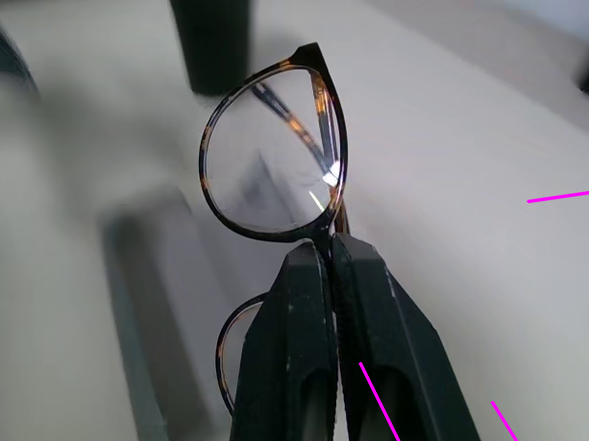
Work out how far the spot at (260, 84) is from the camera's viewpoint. 13.2 centimetres
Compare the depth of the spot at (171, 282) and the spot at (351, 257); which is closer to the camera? the spot at (351, 257)
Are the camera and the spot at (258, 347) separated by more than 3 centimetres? yes
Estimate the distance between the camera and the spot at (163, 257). 25.2 centimetres
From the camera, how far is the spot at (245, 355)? 6.3 centimetres
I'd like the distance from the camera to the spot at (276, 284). 7.4 centimetres
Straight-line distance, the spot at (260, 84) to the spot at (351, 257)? 8.0 centimetres
